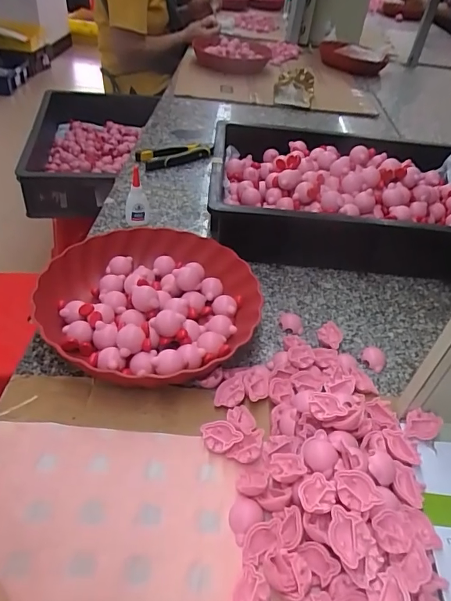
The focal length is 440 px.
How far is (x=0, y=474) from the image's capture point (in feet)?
1.185

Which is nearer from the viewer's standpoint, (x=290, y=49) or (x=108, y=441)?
(x=108, y=441)

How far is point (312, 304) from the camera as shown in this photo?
0.567 meters

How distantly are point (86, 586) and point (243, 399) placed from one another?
19.2cm

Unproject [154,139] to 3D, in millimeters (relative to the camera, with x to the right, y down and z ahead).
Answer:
(-140, -319, 872)

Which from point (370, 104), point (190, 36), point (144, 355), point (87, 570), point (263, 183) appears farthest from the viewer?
point (190, 36)

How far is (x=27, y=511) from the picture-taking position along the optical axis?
343mm

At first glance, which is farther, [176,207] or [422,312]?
[176,207]

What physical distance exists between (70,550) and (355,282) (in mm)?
457

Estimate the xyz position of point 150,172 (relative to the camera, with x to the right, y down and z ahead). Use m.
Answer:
(-0.130, -0.223, 0.766)

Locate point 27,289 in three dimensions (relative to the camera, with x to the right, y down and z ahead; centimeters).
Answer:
(-38.3, -2.2, 85.6)

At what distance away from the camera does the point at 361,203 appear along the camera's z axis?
0.597 metres

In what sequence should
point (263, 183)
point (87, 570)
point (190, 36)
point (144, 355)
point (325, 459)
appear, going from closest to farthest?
point (87, 570), point (325, 459), point (144, 355), point (263, 183), point (190, 36)

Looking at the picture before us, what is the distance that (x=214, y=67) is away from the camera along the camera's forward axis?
1217 mm

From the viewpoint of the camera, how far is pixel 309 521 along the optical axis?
0.330 meters

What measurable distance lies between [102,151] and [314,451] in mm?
1086

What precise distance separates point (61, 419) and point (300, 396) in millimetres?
222

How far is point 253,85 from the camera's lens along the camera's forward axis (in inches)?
46.26

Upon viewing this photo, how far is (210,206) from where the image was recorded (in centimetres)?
54.3

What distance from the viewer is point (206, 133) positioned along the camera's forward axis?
0.922 metres

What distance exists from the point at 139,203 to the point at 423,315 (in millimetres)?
413

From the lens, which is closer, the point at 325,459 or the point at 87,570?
the point at 87,570

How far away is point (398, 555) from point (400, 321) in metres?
0.307
